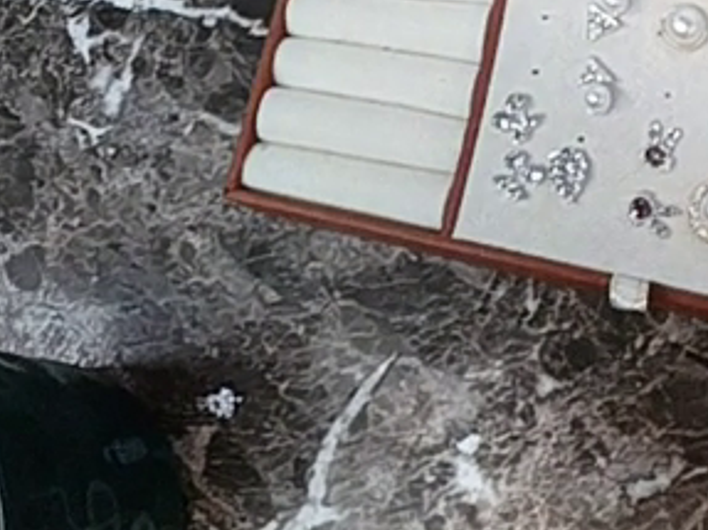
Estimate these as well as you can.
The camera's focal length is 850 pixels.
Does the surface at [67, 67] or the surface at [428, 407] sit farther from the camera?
The surface at [67, 67].

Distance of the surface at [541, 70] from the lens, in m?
About 0.199 m.

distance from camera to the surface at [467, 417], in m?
About 0.217 m.

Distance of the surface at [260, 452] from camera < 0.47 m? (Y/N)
Y.

